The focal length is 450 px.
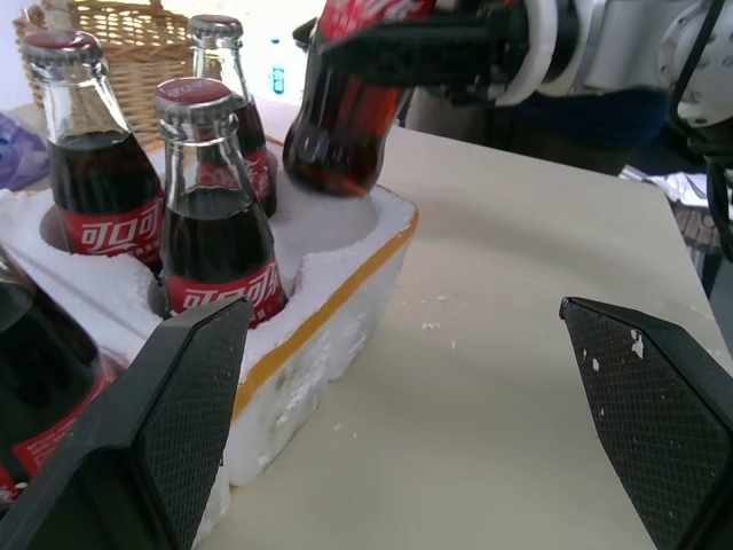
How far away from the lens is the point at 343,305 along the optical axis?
0.751ft

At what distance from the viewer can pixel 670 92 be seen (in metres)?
0.232

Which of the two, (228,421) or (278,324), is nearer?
(228,421)

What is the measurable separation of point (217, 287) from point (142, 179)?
7.5 centimetres

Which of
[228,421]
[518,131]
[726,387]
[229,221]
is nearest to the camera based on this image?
[726,387]

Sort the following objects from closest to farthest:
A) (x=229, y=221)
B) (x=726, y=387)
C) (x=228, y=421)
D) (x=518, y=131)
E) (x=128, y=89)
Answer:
(x=726, y=387) < (x=228, y=421) < (x=229, y=221) < (x=128, y=89) < (x=518, y=131)

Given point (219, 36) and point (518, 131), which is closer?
point (219, 36)

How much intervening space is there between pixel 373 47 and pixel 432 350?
201mm

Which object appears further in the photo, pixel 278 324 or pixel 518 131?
pixel 518 131

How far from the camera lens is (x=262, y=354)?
0.589ft

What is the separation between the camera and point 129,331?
184 mm

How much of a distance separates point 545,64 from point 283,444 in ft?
0.759

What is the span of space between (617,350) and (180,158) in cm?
15.3

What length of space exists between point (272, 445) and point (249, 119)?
0.610 ft

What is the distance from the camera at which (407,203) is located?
0.276 meters

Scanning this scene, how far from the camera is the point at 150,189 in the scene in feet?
0.727

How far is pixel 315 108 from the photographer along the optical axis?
22.2cm

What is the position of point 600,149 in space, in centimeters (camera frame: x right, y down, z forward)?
(39.8, -21.5, 76.1)

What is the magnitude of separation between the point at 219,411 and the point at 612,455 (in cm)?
7.3

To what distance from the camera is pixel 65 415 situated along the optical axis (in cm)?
14.0

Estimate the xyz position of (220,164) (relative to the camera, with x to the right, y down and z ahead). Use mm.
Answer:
(-56, -43, 173)

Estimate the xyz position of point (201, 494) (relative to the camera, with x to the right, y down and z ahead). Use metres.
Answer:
(-0.026, 0.035, 0.072)

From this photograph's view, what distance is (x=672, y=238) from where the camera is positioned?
49.3cm
